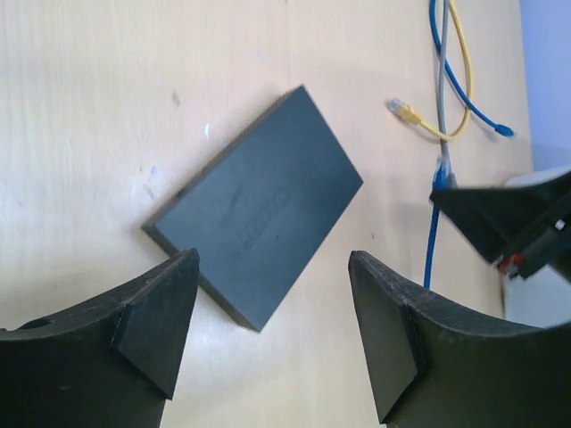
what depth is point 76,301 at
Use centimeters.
18.6 centimeters.
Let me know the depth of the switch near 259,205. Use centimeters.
23.1 centimeters.
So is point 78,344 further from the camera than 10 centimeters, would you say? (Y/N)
N.
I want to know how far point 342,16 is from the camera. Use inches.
13.2 inches.
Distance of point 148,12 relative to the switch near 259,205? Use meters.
0.142 meters.
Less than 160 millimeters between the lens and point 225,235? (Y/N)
N.
